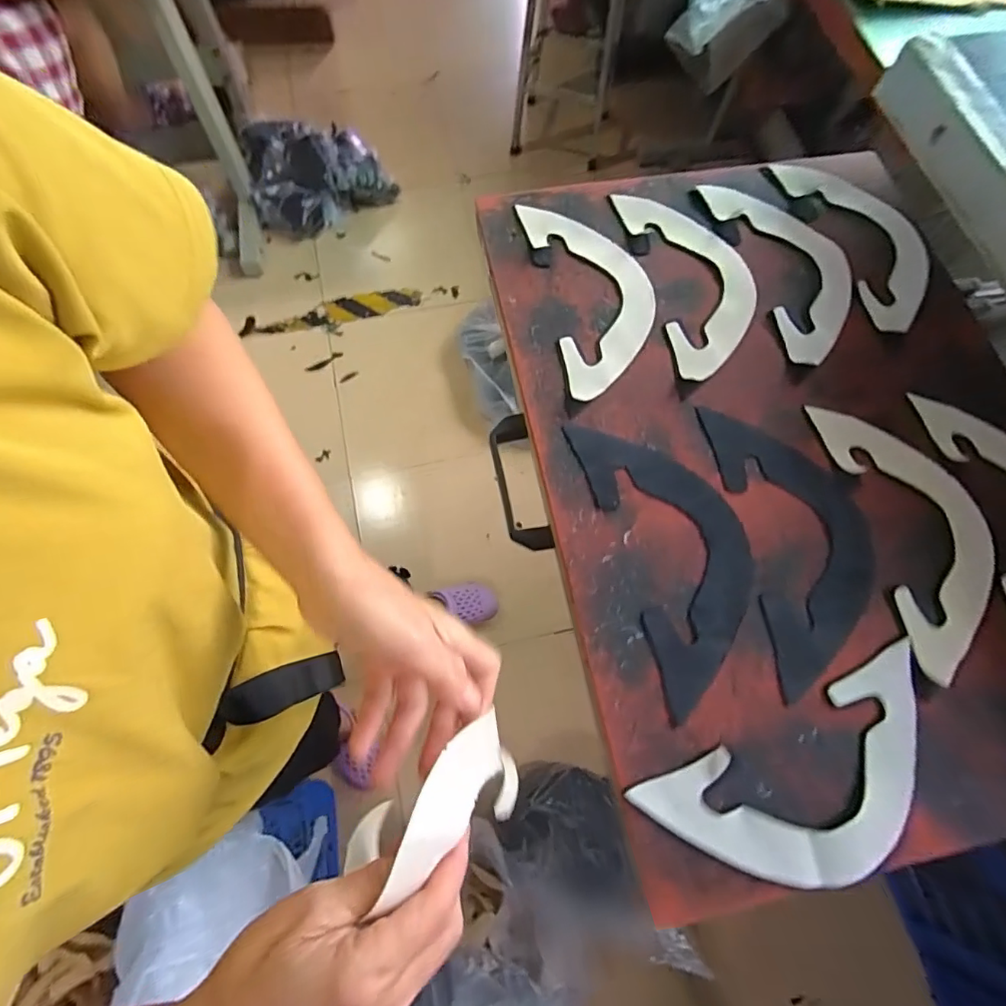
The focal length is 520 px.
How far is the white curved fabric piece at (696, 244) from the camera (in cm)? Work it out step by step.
Edge pixels: (625, 194), (699, 382)
True size: about 21.9 cm
Size in pixels = sqrt((699 - 625)^2 + (382 - 194)^2) = 202 px
Depth = focal length * true size / size in pixels = 520 * 21.9 / 202 = 56.4 cm
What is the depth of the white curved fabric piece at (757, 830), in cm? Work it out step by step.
Edge pixels: (629, 803), (910, 648)
True size: about 24.6 cm
Size in pixels = sqrt((910 - 629)^2 + (803 - 648)^2) = 321 px
Depth = focal length * true size / size in pixels = 520 * 24.6 / 321 = 39.9 cm
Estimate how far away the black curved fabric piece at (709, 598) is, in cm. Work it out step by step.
Edge pixels: (571, 424), (681, 724)
True size: about 28.6 cm
Size in pixels = sqrt((681 - 571)^2 + (724 - 424)^2) = 320 px
Depth = focal length * true size / size in pixels = 520 * 28.6 / 320 = 46.5 cm
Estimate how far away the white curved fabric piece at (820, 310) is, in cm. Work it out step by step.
Edge pixels: (716, 185), (816, 366)
True size: about 22.9 cm
Size in pixels = sqrt((816 - 716)^2 + (366 - 185)^2) = 207 px
Depth = focal length * true size / size in pixels = 520 * 22.9 / 207 = 57.5 cm
